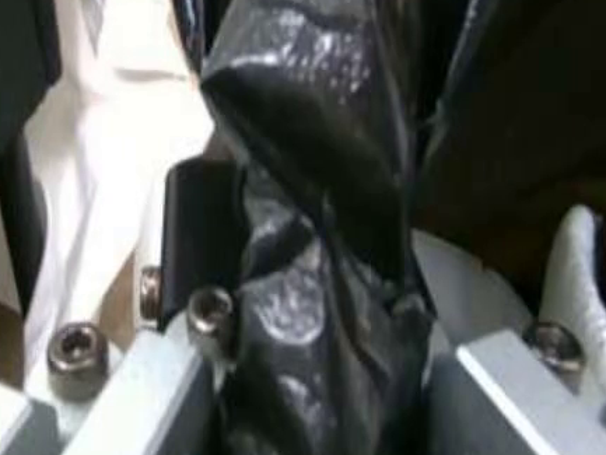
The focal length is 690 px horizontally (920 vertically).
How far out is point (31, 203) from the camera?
429 millimetres

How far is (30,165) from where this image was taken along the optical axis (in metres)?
0.417

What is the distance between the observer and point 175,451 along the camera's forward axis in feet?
0.275

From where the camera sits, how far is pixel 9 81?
0.352 meters

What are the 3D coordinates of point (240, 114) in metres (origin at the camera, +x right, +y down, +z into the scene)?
(-0.009, -0.012, 0.095)

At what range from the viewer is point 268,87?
0.093 metres

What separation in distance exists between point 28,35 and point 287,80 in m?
0.312

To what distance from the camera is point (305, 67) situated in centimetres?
9.2

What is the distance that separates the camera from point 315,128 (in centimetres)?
9.4

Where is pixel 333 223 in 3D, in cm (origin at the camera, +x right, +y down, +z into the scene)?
(0.4, -0.1, 9.9)

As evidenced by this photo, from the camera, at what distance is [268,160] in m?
0.098

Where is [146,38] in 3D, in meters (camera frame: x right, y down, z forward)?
(-0.096, -0.087, 0.407)

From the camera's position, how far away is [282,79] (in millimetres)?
92

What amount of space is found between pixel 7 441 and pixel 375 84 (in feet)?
0.187

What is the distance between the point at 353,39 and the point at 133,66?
338 millimetres
